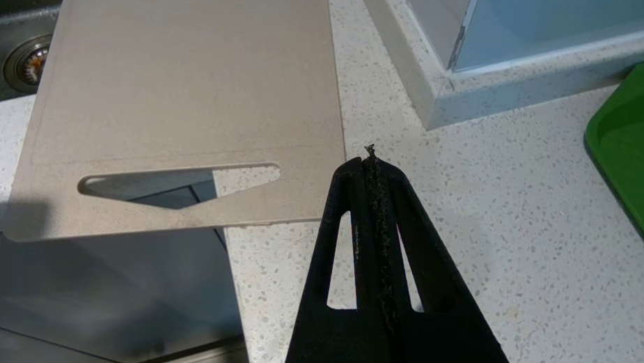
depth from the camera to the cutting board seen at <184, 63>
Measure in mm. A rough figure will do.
Approximately 393 mm.
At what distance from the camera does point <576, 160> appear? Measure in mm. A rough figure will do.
Approximately 350 mm.
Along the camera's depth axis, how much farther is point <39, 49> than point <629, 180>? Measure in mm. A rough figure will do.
Approximately 359 mm.
